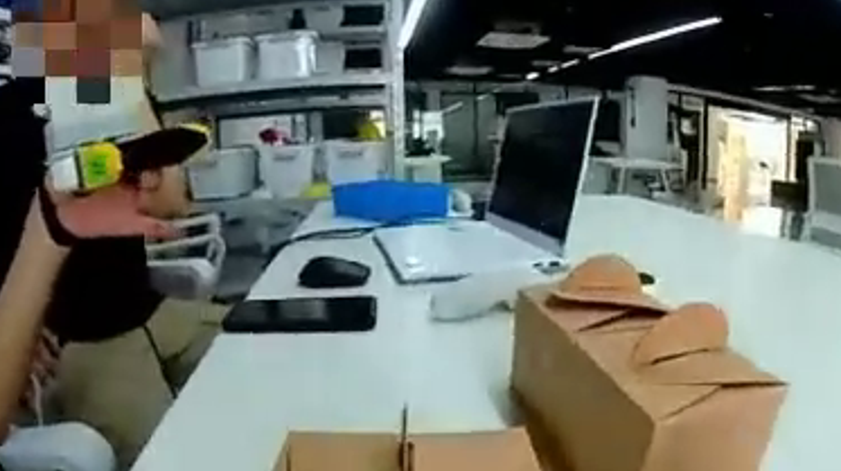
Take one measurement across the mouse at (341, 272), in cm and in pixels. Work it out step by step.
Real span ≈ 9.2 cm
Edges: (301, 272), (368, 272)
Span in the image = 368 − 301 = 67 px
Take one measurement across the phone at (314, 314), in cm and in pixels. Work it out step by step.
Real span ≈ 16.3 cm
Edges: (226, 318), (374, 313)
Span in the image = √((374 − 226)² + (318 − 313)²) = 148 px
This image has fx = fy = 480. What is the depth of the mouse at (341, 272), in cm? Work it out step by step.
Distance = focal length × real span / span in the image = 480 × 9.2 / 67 = 65.9 cm
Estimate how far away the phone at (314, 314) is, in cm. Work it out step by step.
Distance = focal length × real span / span in the image = 480 × 16.3 / 148 = 52.9 cm
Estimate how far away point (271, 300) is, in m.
0.556
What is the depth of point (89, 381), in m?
0.645
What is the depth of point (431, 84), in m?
5.743
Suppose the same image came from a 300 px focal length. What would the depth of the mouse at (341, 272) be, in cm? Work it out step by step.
Distance = focal length × real span / span in the image = 300 × 9.2 / 67 = 41.2 cm
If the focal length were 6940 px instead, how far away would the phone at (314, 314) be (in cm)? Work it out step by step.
Distance = focal length × real span / span in the image = 6940 × 16.3 / 148 = 764.3 cm
